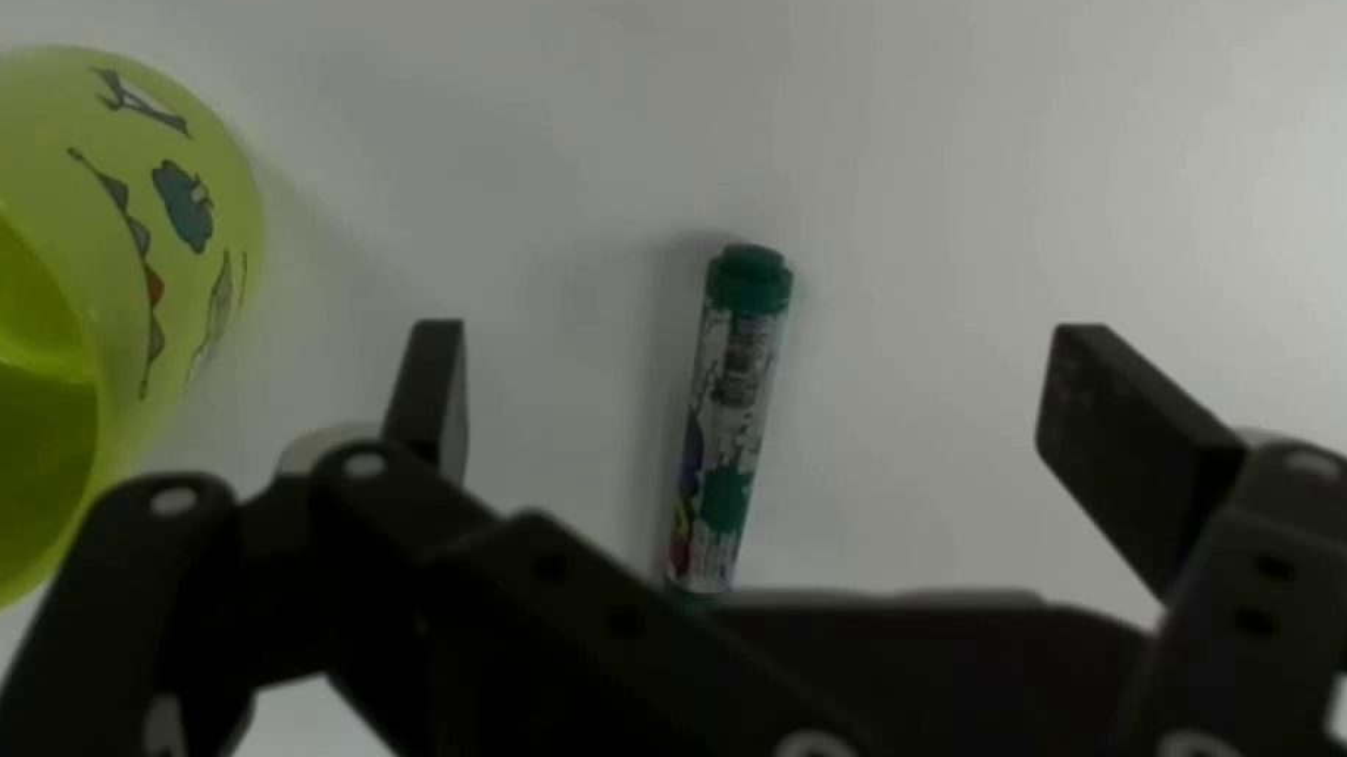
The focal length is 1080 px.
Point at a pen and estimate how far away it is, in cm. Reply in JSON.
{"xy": [730, 419], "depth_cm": 25.6}
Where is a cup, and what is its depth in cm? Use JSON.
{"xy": [158, 213], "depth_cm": 19.5}
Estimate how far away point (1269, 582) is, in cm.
9.0
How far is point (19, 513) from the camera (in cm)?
19.6
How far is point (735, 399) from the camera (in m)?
0.254
